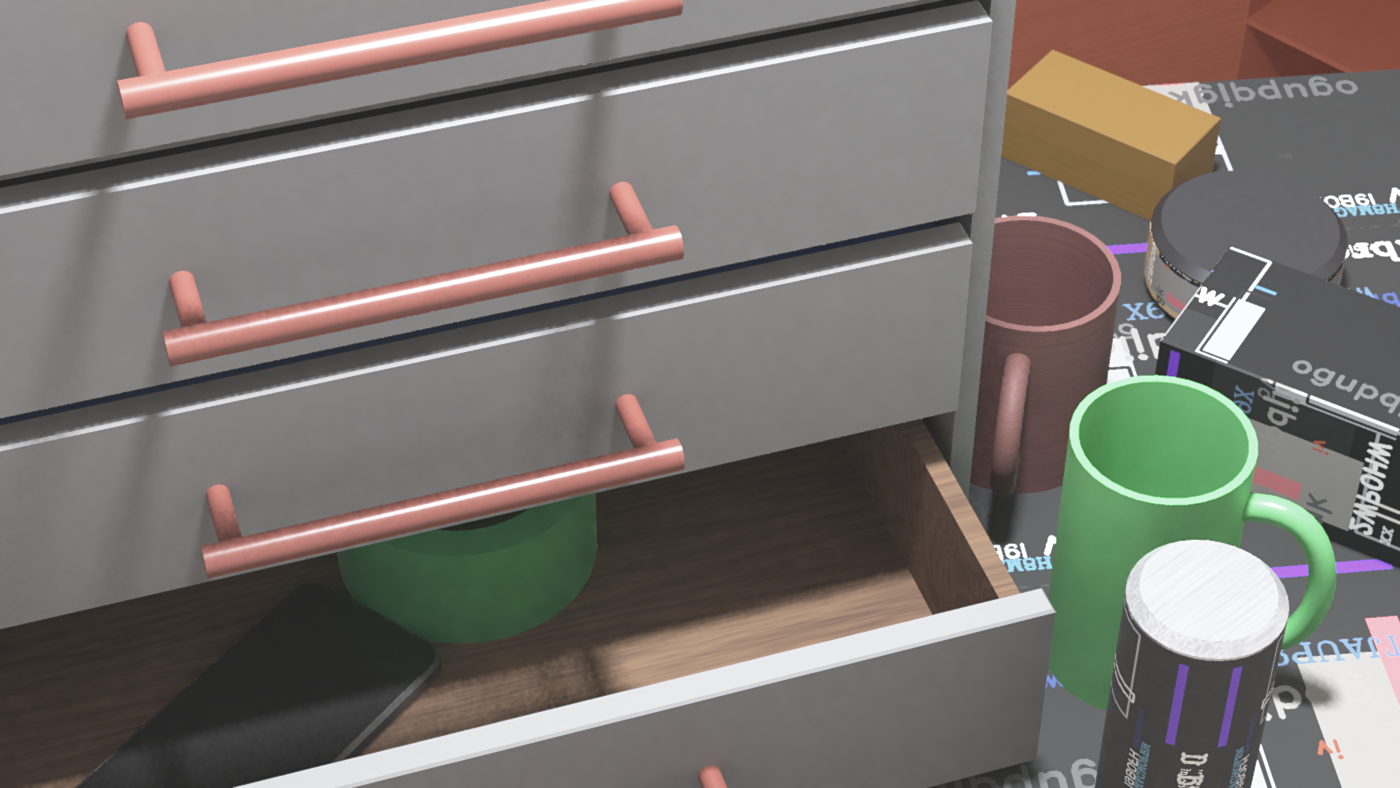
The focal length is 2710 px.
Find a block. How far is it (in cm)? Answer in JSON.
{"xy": [1105, 133], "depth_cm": 122.5}
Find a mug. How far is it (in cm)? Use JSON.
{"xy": [1123, 525], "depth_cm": 95.8}
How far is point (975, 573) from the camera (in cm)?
98.2
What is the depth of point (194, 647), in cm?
103.1
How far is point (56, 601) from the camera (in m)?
0.914
